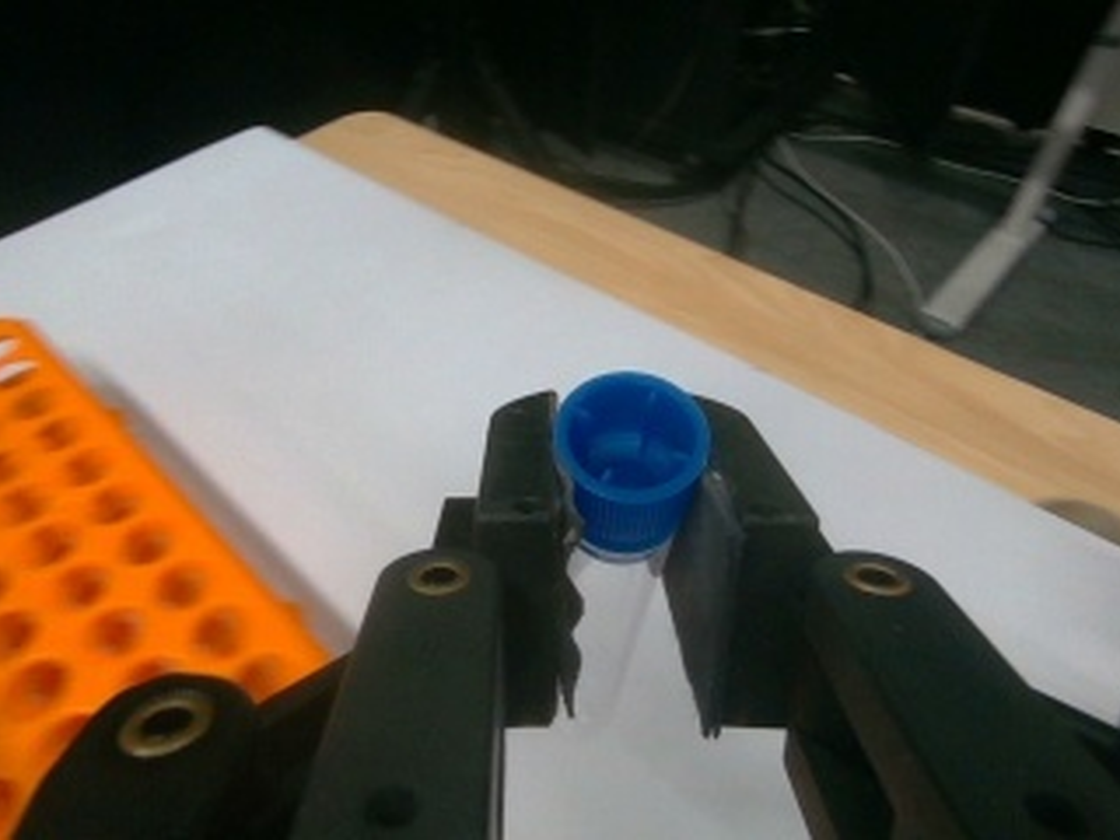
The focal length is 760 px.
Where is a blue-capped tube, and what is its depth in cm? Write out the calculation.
Position in the image: (631, 460)
Edges: (633, 372), (633, 561)
Apparent span = 561 - 372 = 189 px
Real span: about 2.3 cm
Depth = focal length * real span / apparent span = 760 * 2.3 / 189 = 9.2 cm
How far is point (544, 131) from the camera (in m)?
1.545
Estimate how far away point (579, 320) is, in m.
0.389
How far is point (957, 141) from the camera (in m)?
1.777
